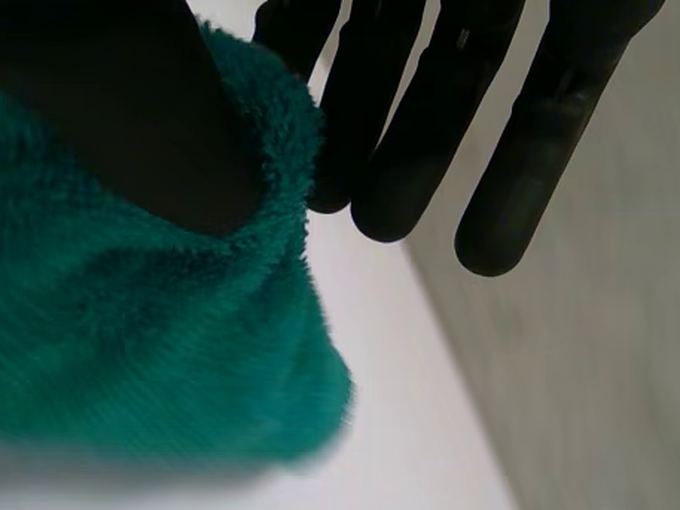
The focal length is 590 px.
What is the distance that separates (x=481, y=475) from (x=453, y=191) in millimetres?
289

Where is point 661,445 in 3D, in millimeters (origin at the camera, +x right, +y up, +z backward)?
(293, -174, -545)

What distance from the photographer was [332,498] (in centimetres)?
30.5

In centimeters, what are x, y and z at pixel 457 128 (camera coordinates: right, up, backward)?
(2.7, 3.0, -13.9)

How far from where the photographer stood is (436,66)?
137mm

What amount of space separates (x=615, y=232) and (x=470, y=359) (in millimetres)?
188

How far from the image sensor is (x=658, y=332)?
21.68 inches

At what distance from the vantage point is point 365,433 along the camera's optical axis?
369mm

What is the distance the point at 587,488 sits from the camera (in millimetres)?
570

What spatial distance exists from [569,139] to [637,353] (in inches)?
19.71

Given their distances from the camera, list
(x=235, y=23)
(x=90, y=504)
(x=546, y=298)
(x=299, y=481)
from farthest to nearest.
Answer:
(x=546, y=298) → (x=235, y=23) → (x=299, y=481) → (x=90, y=504)

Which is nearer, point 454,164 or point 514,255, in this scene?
point 514,255

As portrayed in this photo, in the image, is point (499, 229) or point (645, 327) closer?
point (499, 229)

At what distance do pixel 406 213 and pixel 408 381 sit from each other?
0.354m

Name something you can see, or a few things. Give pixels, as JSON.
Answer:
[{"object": "green towel", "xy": [63, 336]}]

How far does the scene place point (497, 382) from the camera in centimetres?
61.0

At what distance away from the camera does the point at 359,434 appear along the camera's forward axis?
1.186ft

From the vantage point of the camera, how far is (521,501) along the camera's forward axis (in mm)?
594
